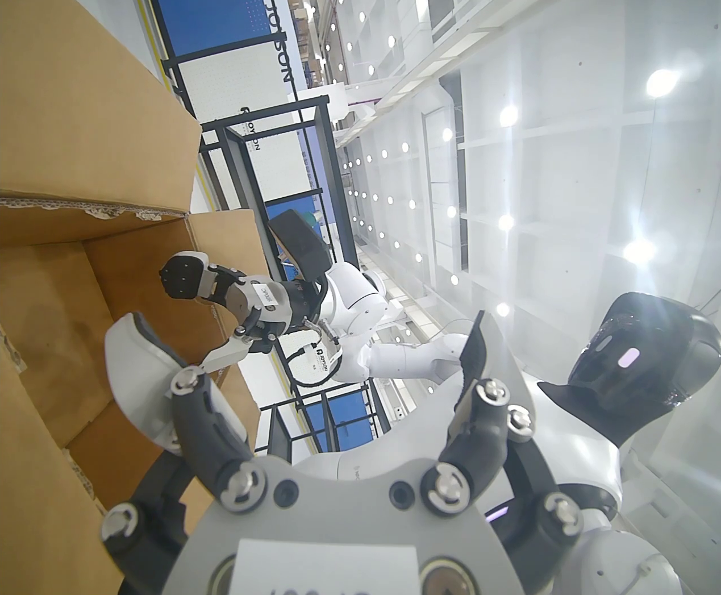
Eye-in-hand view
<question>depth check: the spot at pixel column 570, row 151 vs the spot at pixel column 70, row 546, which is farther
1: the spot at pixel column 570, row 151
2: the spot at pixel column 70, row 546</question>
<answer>1</answer>
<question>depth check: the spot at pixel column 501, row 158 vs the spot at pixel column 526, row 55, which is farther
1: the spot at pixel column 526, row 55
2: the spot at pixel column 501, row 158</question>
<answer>2</answer>
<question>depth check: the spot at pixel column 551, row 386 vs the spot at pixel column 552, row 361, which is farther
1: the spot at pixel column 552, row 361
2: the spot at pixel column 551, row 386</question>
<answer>1</answer>
